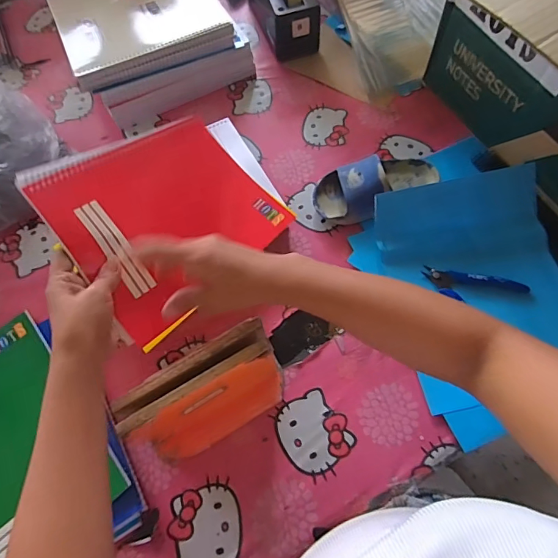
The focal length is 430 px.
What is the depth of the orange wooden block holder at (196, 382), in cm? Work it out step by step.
Edge pixels: (120, 437), (271, 346)
Actual size ≈ 18.1 cm
Size in pixels = √((271 - 120)² + (437 - 346)²) = 176 px
Depth = focal length × actual size / size in pixels = 430 × 18.1 / 176 = 44.2 cm
